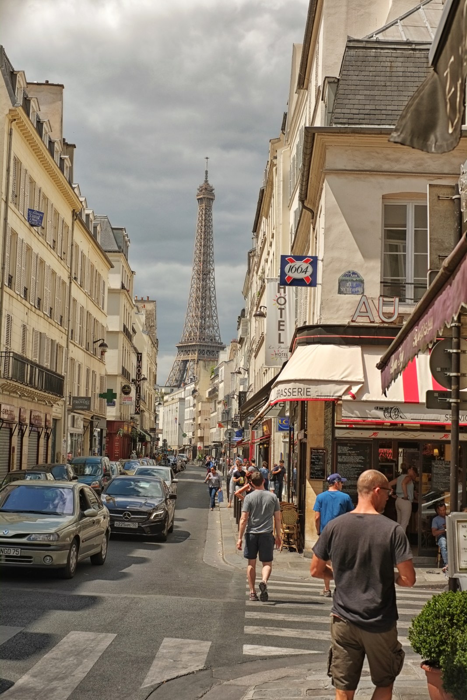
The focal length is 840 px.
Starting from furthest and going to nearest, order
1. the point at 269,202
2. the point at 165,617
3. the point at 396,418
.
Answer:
the point at 269,202, the point at 396,418, the point at 165,617

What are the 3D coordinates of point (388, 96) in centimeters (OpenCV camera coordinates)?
(310, -508, 1678)

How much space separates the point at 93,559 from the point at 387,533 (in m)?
9.25

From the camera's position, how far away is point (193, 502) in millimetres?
37531

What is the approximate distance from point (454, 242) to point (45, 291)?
33385 mm

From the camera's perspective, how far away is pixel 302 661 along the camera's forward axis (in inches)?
305

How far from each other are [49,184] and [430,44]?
25194 millimetres

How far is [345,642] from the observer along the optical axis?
5.28m

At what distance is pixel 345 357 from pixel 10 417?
779 inches

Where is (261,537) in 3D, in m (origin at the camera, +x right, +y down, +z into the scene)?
(0.38, 2.58, 11.52)

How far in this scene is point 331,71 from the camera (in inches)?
722

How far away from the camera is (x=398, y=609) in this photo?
1084 centimetres

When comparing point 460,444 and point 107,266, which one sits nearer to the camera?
point 460,444

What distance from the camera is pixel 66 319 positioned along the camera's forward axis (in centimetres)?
4391

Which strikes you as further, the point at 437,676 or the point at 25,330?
the point at 25,330

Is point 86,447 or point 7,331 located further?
point 86,447

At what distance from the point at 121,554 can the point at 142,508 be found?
104 inches

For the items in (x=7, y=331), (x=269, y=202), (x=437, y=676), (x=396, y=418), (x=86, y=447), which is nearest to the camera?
(x=437, y=676)

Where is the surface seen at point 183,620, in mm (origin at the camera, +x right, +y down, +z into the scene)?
(-548, 2974, 9227)

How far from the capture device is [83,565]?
13672 mm

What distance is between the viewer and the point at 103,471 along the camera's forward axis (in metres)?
30.1

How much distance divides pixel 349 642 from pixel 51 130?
4026 cm

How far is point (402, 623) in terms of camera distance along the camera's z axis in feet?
32.5
